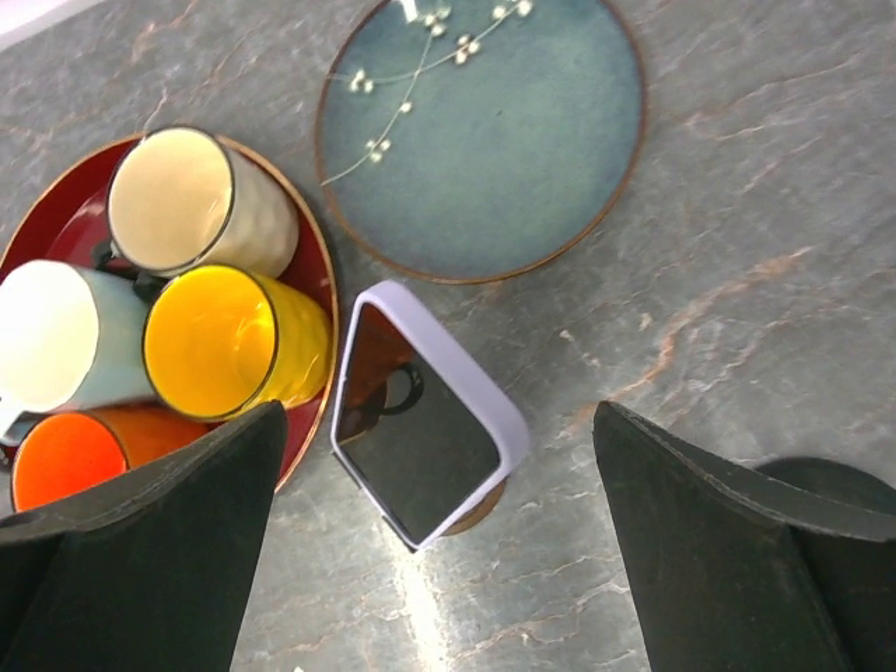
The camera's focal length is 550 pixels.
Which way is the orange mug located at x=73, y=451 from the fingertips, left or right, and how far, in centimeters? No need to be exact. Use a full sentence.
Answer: To be in line with the orange mug located at x=73, y=451, the fingertips should slide 22 cm to the left.
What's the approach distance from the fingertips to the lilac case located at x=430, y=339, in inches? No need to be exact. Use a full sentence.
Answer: Along the tool axis, the lilac case located at x=430, y=339 sits beyond the tool tip by 1 in.
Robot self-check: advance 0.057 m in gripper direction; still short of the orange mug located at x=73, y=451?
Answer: yes
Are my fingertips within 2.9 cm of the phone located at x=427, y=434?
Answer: no
